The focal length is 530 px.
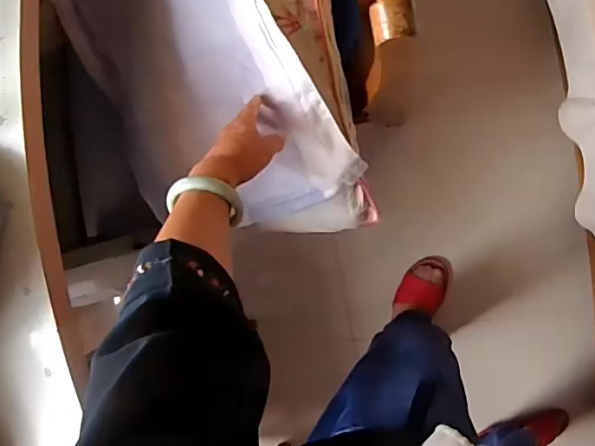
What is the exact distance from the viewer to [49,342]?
22.76 inches

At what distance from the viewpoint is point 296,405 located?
1274 mm

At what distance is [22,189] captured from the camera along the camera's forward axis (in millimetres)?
553

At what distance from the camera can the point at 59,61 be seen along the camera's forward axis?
1.07 meters

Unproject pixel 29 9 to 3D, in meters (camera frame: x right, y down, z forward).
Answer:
(-0.337, -0.240, 0.550)

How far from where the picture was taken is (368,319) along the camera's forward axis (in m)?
1.25

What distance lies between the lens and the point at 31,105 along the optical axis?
0.56 m

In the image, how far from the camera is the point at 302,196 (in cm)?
71.1

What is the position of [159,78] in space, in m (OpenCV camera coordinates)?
(-0.203, -0.199, 0.726)

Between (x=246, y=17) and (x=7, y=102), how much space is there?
31.7 centimetres

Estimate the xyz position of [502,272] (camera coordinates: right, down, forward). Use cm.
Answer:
(45.8, 11.9, 113.5)

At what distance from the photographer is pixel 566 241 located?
1.13 metres

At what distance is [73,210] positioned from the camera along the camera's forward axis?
1196 millimetres
